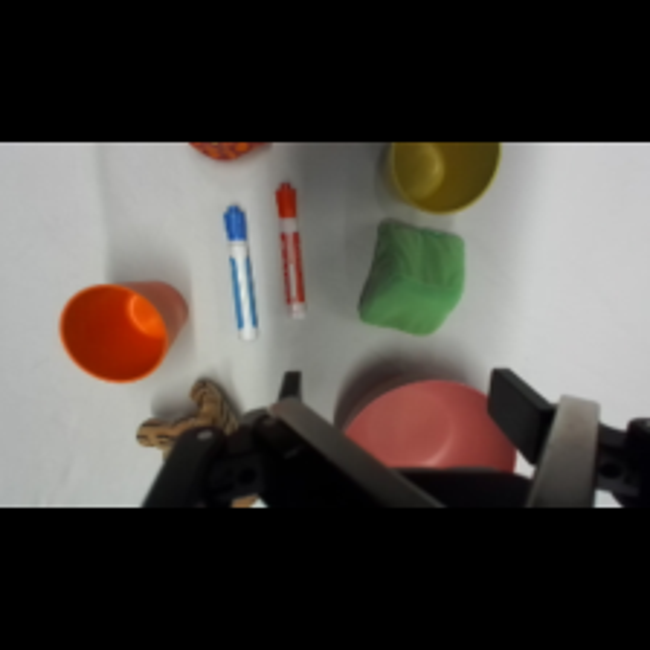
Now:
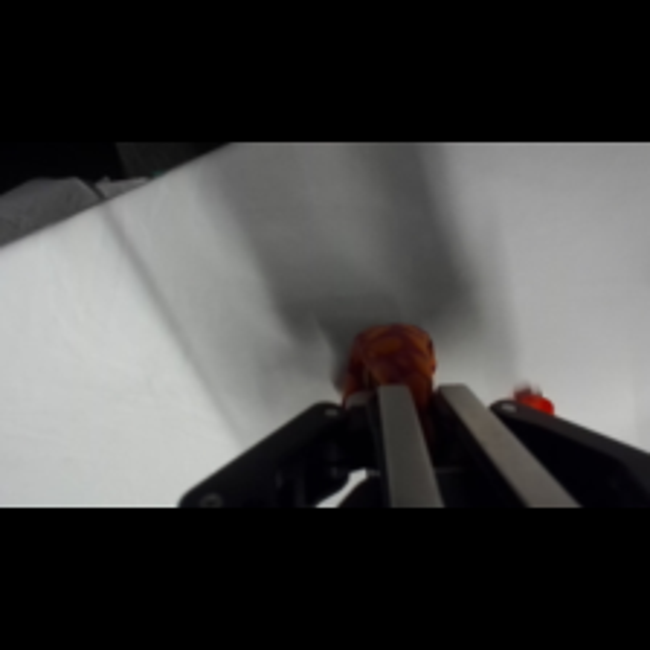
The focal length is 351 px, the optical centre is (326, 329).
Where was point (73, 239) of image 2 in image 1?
out of view
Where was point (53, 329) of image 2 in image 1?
out of view
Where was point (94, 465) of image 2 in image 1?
out of view
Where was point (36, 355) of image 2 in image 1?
out of view
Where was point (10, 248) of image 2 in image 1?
out of view
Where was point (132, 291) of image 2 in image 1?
out of view
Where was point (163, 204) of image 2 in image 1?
out of view
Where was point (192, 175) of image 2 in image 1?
out of view
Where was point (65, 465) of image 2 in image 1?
out of view
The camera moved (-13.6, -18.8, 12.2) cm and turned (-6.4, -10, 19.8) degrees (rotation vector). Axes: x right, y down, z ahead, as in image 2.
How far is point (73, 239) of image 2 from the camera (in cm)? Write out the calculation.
In image 1: out of view, so can't triangulate
Estimated depth ≈ 15.9 cm
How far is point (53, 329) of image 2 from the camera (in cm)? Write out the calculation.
In image 1: out of view, so can't triangulate
Estimated depth ≈ 17.4 cm
